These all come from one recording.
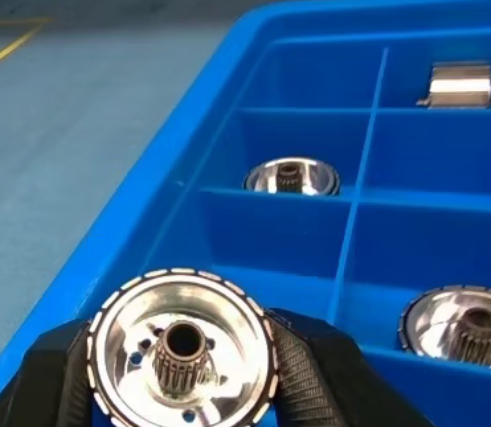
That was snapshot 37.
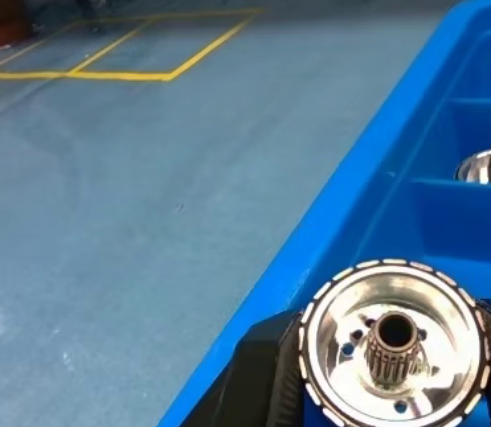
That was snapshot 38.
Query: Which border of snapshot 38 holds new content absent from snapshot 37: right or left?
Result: left
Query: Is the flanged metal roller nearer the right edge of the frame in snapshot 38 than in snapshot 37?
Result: yes
